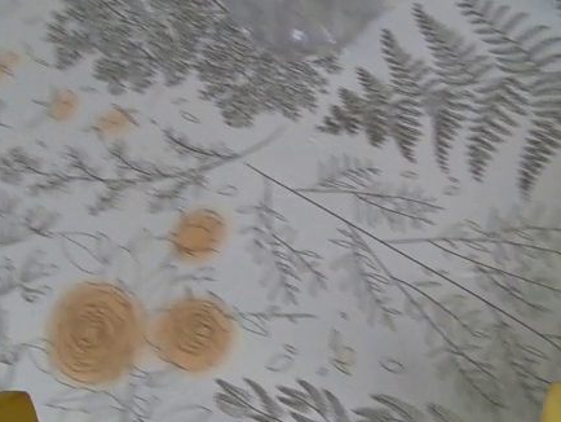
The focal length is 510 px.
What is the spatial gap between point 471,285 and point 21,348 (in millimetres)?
175

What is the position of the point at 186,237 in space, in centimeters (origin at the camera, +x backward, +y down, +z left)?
(-20.1, 1.1, 3.7)

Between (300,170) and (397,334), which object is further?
(300,170)

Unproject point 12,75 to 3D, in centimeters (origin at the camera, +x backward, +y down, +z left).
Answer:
(-24.3, -6.5, 12.9)

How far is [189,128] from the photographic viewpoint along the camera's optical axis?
217 mm

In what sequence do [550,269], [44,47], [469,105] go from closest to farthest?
[550,269] < [469,105] < [44,47]

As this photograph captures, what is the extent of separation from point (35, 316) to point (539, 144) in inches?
8.22

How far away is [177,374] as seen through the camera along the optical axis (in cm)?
18.5

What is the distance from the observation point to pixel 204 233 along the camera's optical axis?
0.201 meters

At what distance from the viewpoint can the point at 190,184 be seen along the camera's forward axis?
20.9 cm

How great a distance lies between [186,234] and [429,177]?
0.098 m

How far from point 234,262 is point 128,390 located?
0.204ft

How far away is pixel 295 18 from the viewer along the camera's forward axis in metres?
0.205

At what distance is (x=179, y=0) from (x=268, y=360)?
17.0cm

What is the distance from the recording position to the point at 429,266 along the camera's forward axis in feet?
0.600

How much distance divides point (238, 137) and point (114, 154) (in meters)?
0.055

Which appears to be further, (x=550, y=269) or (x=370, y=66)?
(x=370, y=66)

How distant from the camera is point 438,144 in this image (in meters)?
0.197

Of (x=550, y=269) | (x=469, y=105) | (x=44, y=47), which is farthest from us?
(x=44, y=47)

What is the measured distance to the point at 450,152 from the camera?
195mm

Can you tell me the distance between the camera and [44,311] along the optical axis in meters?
0.201

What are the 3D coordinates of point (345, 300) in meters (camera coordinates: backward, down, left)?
(-0.184, 0.033, -0.024)

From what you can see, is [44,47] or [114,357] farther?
[44,47]
